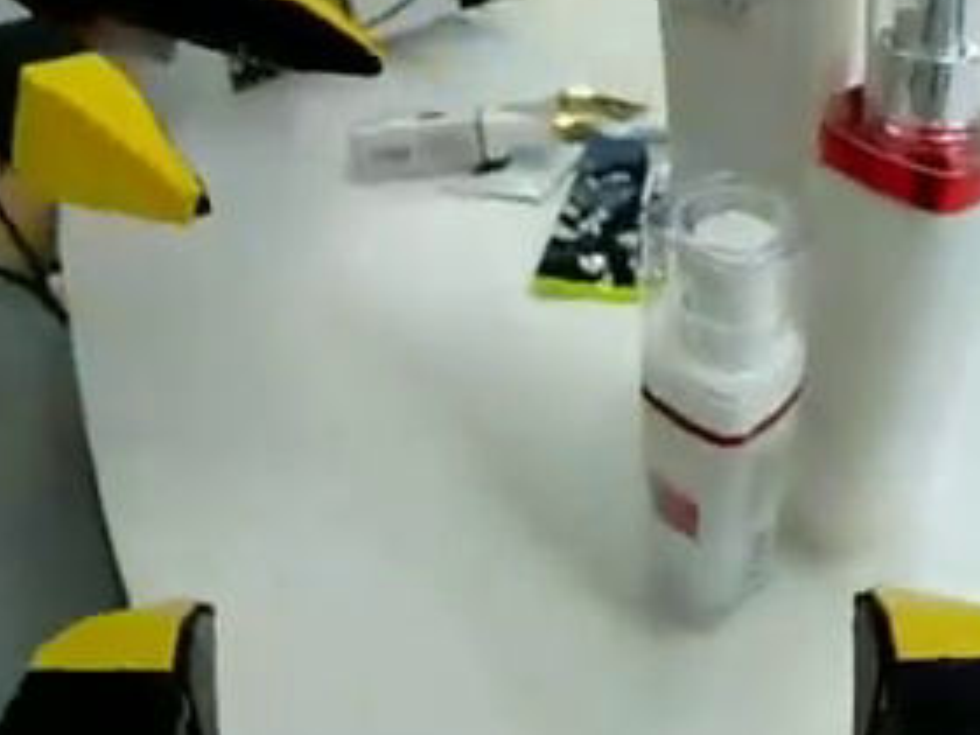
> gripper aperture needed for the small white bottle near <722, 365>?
Close to 3.1 cm.
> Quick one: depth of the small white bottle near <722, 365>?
Depth: 13.6 cm.
